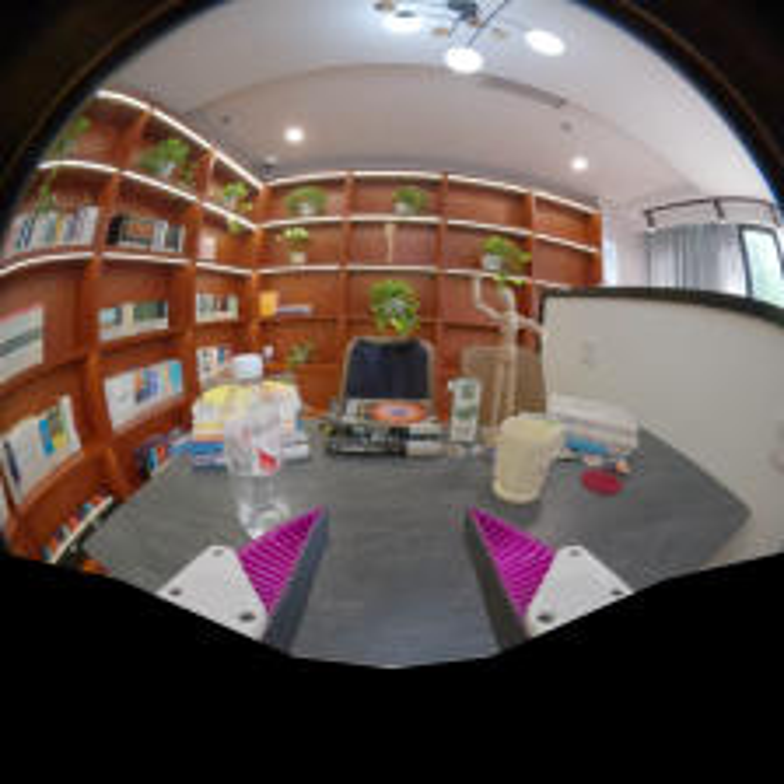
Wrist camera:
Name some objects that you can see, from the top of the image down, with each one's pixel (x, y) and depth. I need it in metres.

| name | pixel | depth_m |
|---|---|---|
| green potted plant | [232, 194] | 1.820 |
| green potted plant | [302, 201] | 2.168 |
| green potted plant | [407, 201] | 2.177 |
| green potted plant | [295, 236] | 2.284 |
| wooden bookshelf | [281, 264] | 2.523 |
| green potted plant | [393, 302] | 2.363 |
| wooden mannequin figure | [505, 316] | 0.568 |
| chair | [477, 362] | 1.206 |
| chair | [376, 365] | 1.232 |
| clear plastic water bottle | [253, 446] | 0.278 |
| cream ceramic mug | [526, 449] | 0.392 |
| dark red round coaster | [596, 481] | 0.451 |

